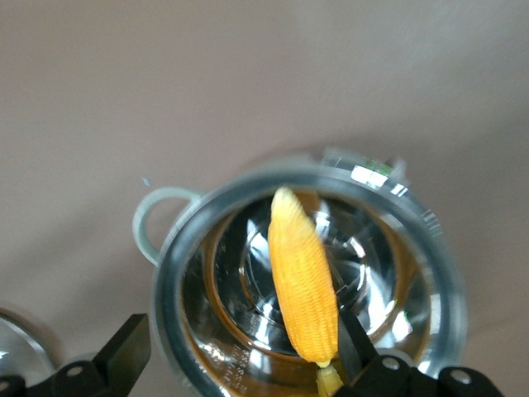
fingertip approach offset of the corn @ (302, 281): 81 millimeters.
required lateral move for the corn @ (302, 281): Right.
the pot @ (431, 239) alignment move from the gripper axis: Right: 128 millimeters, up: 24 millimeters.
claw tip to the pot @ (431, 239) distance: 144 millimeters.
